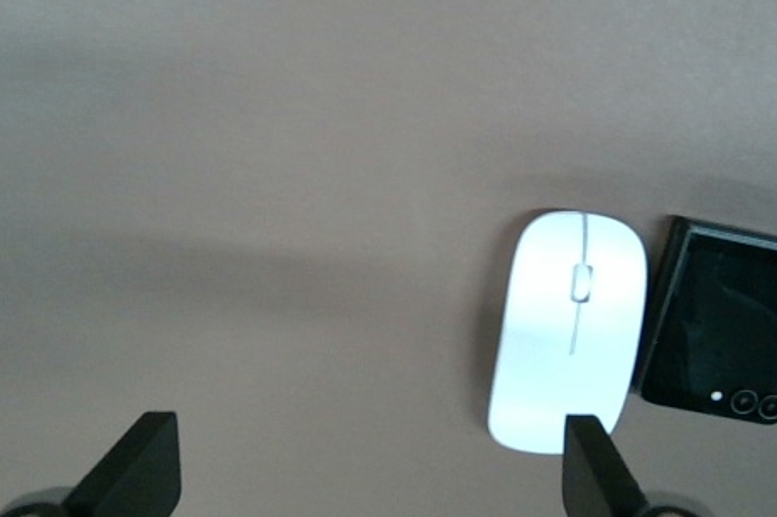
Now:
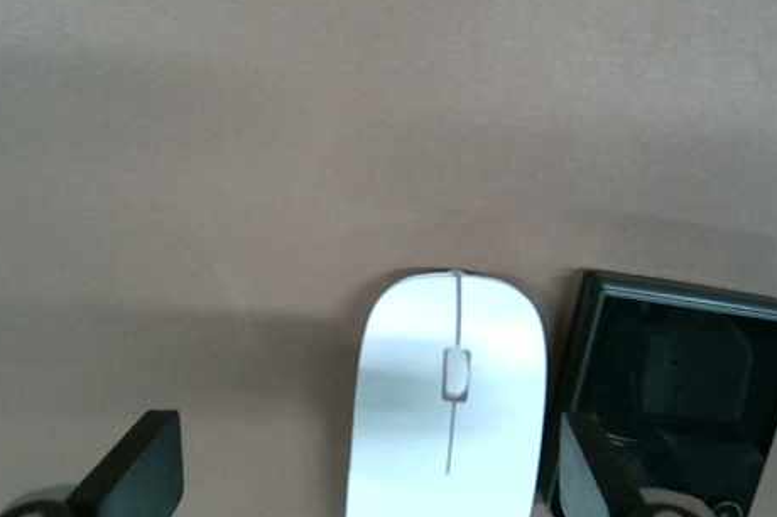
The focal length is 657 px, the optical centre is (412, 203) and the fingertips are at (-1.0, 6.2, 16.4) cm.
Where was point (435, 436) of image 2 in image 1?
[564, 326]
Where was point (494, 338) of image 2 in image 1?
[609, 259]
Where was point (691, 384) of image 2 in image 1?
[752, 299]
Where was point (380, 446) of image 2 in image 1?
[524, 332]
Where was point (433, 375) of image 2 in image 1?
[564, 284]
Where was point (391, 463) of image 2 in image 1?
[531, 344]
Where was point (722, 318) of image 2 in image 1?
out of view
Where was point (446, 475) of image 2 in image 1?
[571, 355]
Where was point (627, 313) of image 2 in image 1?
[707, 246]
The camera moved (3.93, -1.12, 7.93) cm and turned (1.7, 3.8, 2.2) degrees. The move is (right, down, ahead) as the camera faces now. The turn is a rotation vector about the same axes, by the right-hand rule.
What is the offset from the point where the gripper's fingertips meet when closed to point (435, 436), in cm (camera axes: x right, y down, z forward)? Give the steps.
Same point in image 1: (564, 326)
Lens distortion: small
Without the rotation = (564, 326) rotated by (-1.7, -3.8, -2.2) degrees = (524, 339)
Shift in y = 339 - 436 = -97 px
Pixels from centre = 339 - 203 = 136 px
Depth = (focal length × move down - pixels from centre × move ahead) / shift = (657 × (-1.12) - 136 × 7.93) / (-97) = (-735.84 - 1078.48) / (-97) = -1814.32 / (-97) = 18.7 cm
Right of the camera = (x - centre x) × depth / focal length = (435 - 412) × 18.7 / 657 = 0.7 cm
Down from the camera = (y - centre y) × depth / focal length = (436 - 203) × 18.7 / 657 = 6.6 cm
Offset = (right, down, depth) - fingertips = (0.7, 6.6, 18.7) - (-1.0, 6.2, 16.4) = (1.7, 0.4, 2.3) cm
Between the fingers? no
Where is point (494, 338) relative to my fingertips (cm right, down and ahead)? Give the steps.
Same point in image 1: (609, 259)
Lens distortion: small
Without the rotation = (609, 259) rotated by (-1.7, -3.8, -2.2) degrees = (565, 271)
Shift in x = 565 - 494 = 71 px
Pixels from centre = 565 - 412 = 153 px
Depth = (focal length × move right - pixels from centre × move ahead) / shift = (657 × 3.93 - 153 × 7.93) / 71 = (2582.01 - 1213.29) / 71 = 1368.72 / 71 = 19.3 cm
Right of the camera = (x - centre x) × depth / focal length = (494 - 412) × 19.3 / 657 = 2.4 cm
Down from the camera = (y - centre y) × depth / focal length = (338 - 203) × 19.3 / 657 = 4.0 cm
Offset = (right, down, depth) - fingertips = (2.4, 4.0, 19.3) - (-1.0, 6.2, 16.4) = (3.4, -2.2, 2.9) cm
Between the fingers? no
